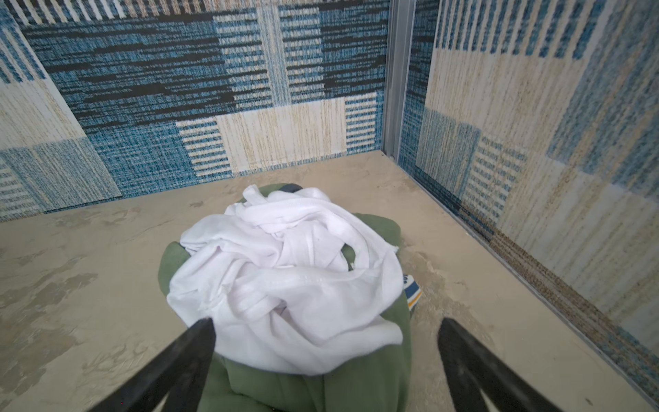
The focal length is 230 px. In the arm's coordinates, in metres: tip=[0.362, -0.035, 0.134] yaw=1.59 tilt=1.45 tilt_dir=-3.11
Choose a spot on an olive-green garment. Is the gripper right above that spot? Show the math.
Olive-green garment: pixel (356, 385)
Going straight down, the gripper lands at: (333, 401)
Gap right in the picture: about 0.014 m
Gap up in the picture: about 0.007 m
Picture right, in the arm's axes = (cos(yaw), sin(yaw)) = (cos(1.59), sin(1.59)) = (-0.019, 1.000)
Picture up, in the arm's axes = (-sin(yaw), cos(yaw)) = (-1.000, -0.019)
Move = gap right * picture right + gap up * picture up = 0.014 * (-0.019, 1.000) + 0.007 * (-1.000, -0.019) = (-0.007, 0.014) m
Target = tip + move = (0.362, -0.035) + (-0.007, 0.014) = (0.355, -0.021) m
Length of the move = sqrt((-0.007)^2 + 0.014^2) = 0.016 m
Lined up (within 0.02 m)? 0.016 < 0.02, so yes
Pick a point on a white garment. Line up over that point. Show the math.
White garment: pixel (285, 278)
Going straight down, the gripper lands at: (333, 401)
Gap right in the picture: about -0.028 m
Gap up in the picture: about 0.055 m
Picture right, in the arm's axes = (cos(yaw), sin(yaw)) = (cos(1.59), sin(1.59)) = (-0.019, 1.000)
Picture up, in the arm's axes = (-sin(yaw), cos(yaw)) = (-1.000, -0.019)
Move = gap right * picture right + gap up * picture up = -0.028 * (-0.019, 1.000) + 0.055 * (-1.000, -0.019) = (-0.054, -0.029) m
Target = tip + move = (0.362, -0.035) + (-0.054, -0.029) = (0.308, -0.064) m
Length of the move = sqrt((-0.054)^2 + (-0.029)^2) = 0.061 m
Lined up to begin with (within 0.02 m)? 0.061 >= 0.02, so no
